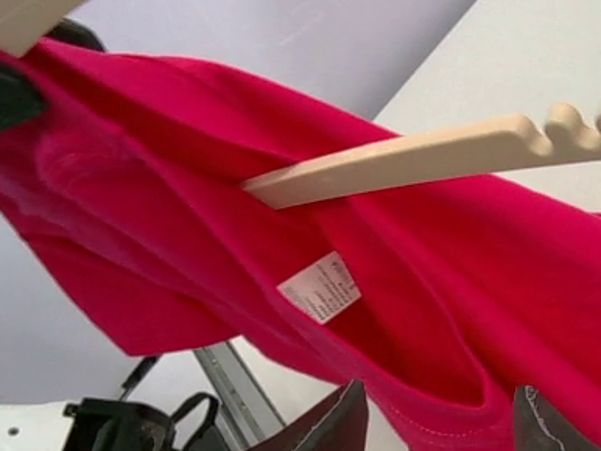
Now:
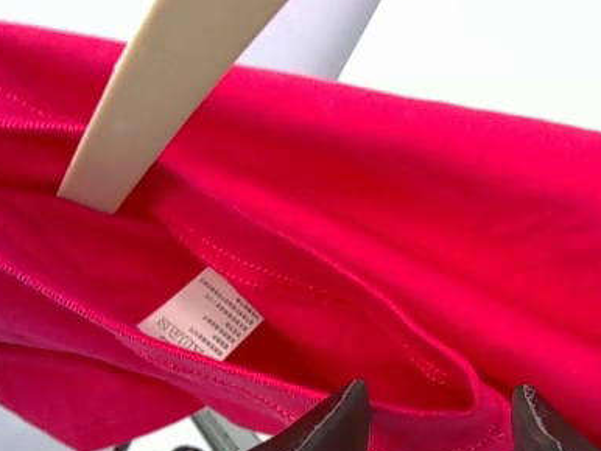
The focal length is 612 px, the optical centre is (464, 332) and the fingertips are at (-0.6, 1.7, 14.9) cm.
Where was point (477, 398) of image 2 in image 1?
[486, 398]
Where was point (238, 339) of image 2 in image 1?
[337, 311]
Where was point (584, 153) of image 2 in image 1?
out of view
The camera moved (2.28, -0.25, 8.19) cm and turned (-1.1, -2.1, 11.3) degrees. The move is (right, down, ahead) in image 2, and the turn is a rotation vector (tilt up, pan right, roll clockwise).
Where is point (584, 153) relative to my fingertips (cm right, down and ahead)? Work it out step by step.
In image 1: out of view, so can't triangulate
Depth ≈ 18.7 cm
Right of the camera = (x − centre x) × depth / focal length = (584 − 464) × 18.7 / 612 = 3.7 cm
Down from the camera = (y − centre y) × depth / focal length = (153 − 332) × 18.7 / 612 = -5.5 cm
Offset = (right, down, depth) − fingertips = (3.7, -5.5, 18.7) − (-0.6, 1.7, 14.9) = (4.3, -7.2, 3.8) cm
If I closed now, would that point be between the fingertips? no
